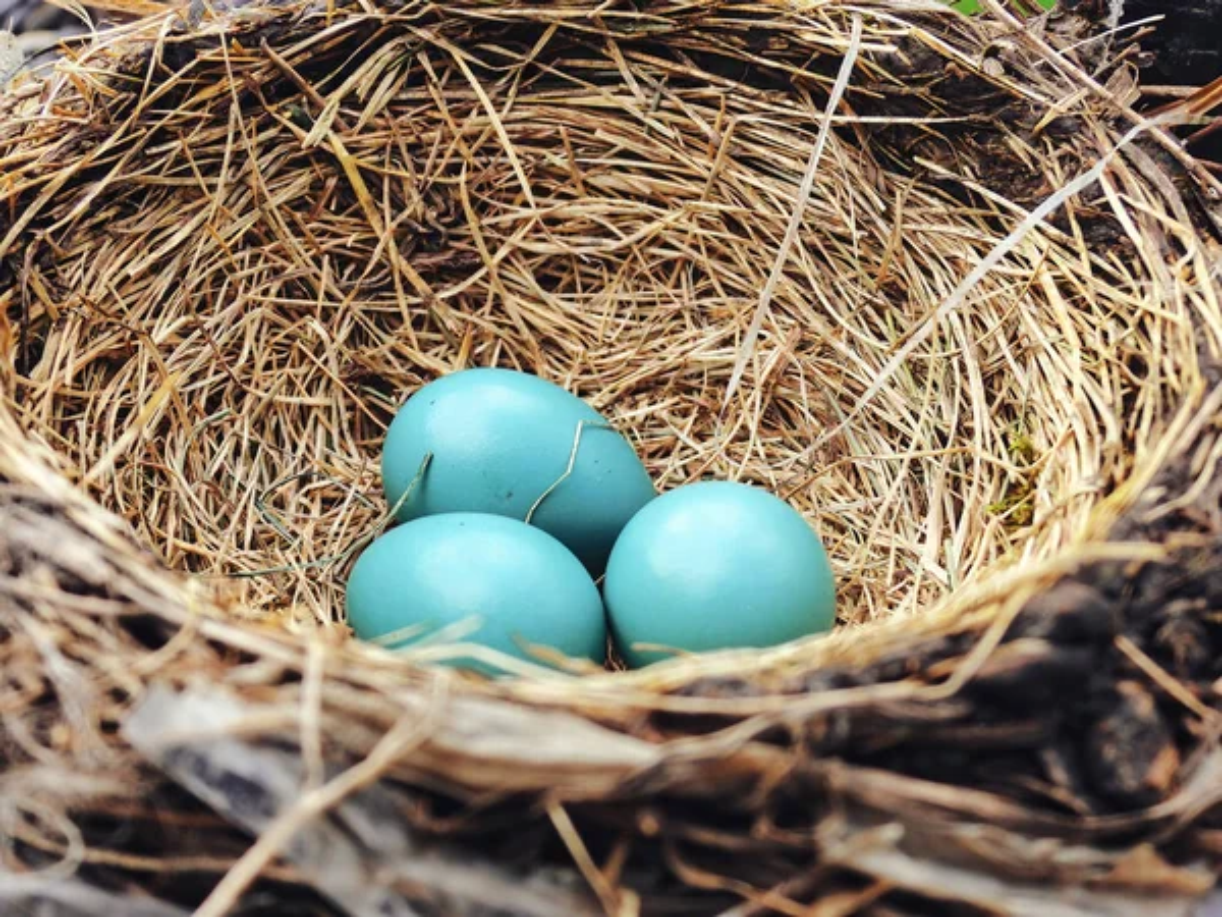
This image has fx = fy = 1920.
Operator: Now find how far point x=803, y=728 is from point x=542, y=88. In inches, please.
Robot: Just about 3.9 inches.
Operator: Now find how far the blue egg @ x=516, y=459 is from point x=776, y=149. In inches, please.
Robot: Just about 1.9 inches.
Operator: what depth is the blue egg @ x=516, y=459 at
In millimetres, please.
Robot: Its depth is about 182 millimetres.
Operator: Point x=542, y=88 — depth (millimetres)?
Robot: It's roughly 212 millimetres from the lens.
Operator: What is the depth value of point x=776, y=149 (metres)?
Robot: 0.206 metres.
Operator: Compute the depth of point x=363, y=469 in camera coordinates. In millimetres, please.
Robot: The depth is 201 millimetres.
